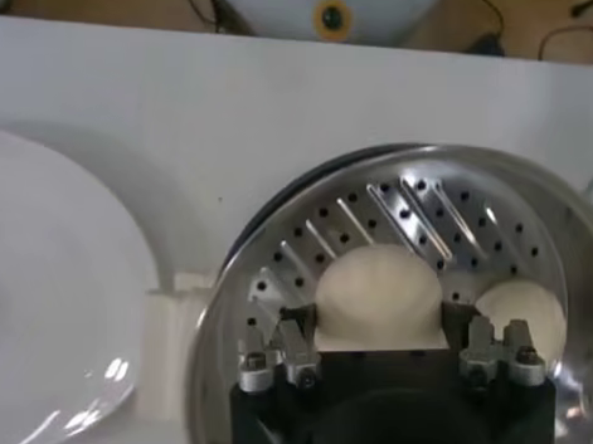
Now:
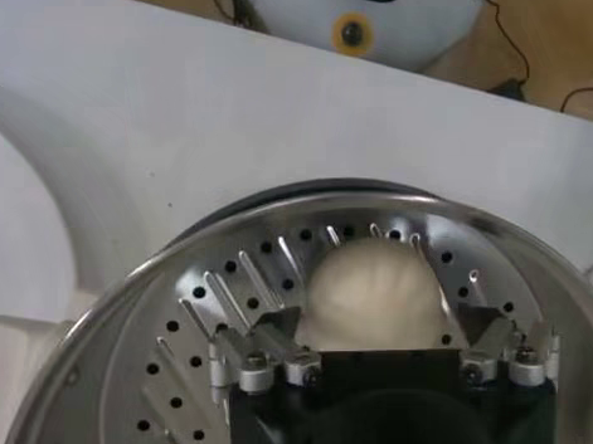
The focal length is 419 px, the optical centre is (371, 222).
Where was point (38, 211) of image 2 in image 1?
[116, 223]
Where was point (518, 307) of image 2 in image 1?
[526, 227]
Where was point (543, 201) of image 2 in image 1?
[536, 142]
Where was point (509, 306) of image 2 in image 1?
[519, 226]
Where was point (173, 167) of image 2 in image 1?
[217, 167]
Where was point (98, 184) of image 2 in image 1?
[158, 192]
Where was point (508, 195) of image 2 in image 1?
[504, 142]
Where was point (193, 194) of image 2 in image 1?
[237, 187]
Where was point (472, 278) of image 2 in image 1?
[487, 209]
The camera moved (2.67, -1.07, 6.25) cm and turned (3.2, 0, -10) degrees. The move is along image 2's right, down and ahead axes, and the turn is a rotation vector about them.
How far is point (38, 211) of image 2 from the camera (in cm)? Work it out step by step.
Same point in image 1: (116, 223)
Lens distortion: small
With the camera's turn undone = (116, 223) rotated by (-3.2, 0, 10) degrees = (118, 202)
Disparity in x = 118 - 38 = 80 px
Pixels from centre = 118 - 371 = -253 px
Depth = (focal length * move right - pixels from centre * move ahead) / disparity = (419 * 2.67 - (-253) * 6.25) / 80 = (1118.73 - (-1581.25)) / 80 = 2699.98 / 80 = 33.7 cm
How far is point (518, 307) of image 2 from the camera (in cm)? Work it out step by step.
Same point in image 1: (526, 227)
Lens distortion: small
With the camera's turn undone = (526, 227) rotated by (-3.2, 0, 10) degrees = (521, 277)
Disparity in y = 277 - 307 = -30 px
Pixels from centre = 277 - 222 = 55 px
Depth = (focal length * move down - pixels from centre * move ahead) / disparity = (419 * (-1.07) - 55 * 6.25) / (-30) = (-448.33 - 343.75) / (-30) = -792.08 / (-30) = 26.4 cm
